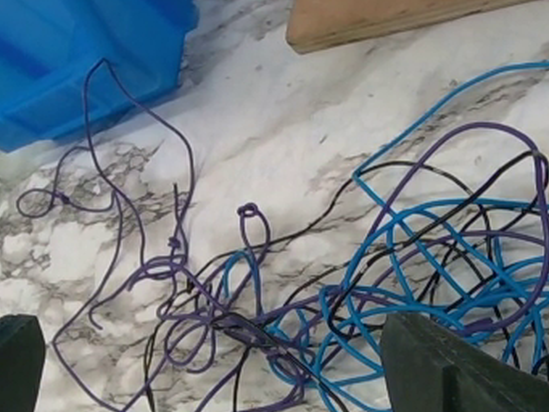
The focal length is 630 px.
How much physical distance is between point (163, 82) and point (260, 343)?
169 mm

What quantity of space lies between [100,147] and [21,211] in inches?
3.30

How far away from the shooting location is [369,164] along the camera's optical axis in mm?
278

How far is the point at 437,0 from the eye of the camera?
0.905 feet

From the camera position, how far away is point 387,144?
27.6 cm

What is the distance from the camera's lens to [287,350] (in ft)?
0.850

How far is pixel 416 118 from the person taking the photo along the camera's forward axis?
0.894 ft

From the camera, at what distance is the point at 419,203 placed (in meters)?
0.255

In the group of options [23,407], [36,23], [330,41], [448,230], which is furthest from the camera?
[36,23]

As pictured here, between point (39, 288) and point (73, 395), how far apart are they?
0.087m

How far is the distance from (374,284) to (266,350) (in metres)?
0.058

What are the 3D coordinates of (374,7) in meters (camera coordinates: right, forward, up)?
(0.045, 0.296, 0.090)

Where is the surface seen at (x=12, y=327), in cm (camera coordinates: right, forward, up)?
(-5.5, 12.7, -2.5)

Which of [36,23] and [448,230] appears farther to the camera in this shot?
[36,23]

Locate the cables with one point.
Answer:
(425, 293)

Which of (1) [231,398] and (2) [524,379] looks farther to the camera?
(1) [231,398]

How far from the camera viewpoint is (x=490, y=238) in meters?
0.228

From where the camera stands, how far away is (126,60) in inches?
13.36
